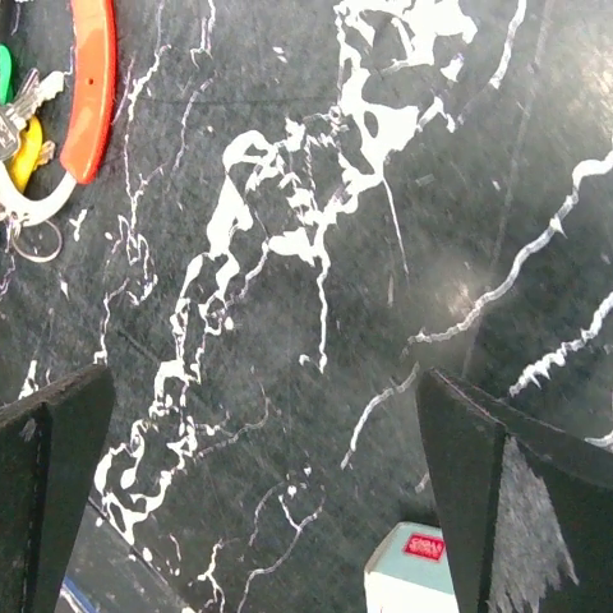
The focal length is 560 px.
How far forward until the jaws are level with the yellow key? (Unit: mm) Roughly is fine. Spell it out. one hundred thirty-eight millimetres
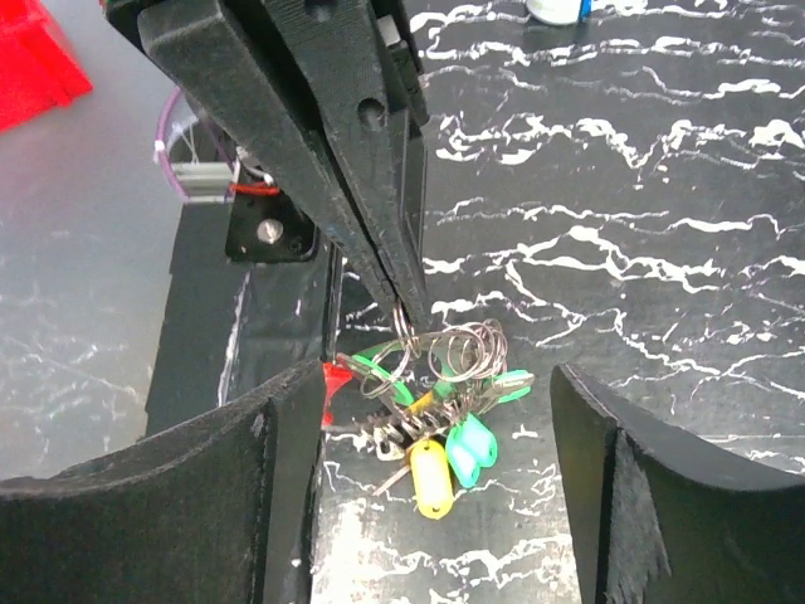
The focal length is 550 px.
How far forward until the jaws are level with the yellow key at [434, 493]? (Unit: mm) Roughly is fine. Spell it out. forty-four millimetres
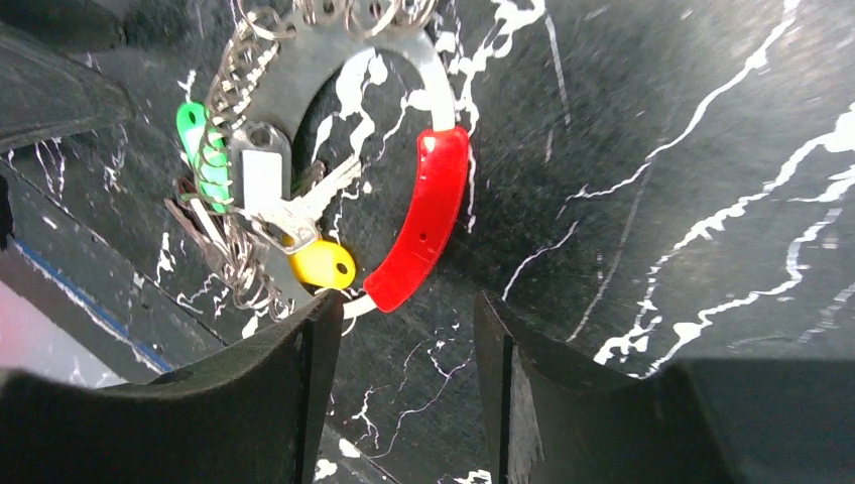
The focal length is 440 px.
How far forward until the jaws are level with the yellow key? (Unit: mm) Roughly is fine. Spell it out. thirty-five millimetres
